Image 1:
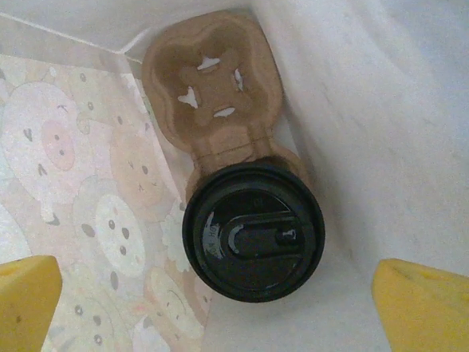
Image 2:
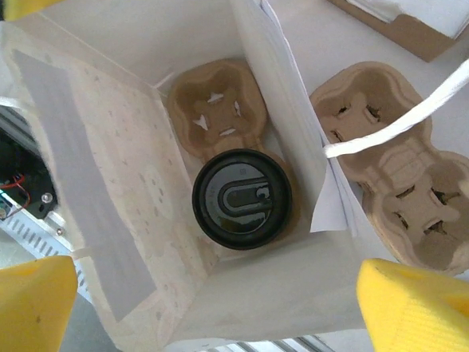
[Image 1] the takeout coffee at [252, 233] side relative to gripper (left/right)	right
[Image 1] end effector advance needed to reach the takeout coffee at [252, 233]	3 inches
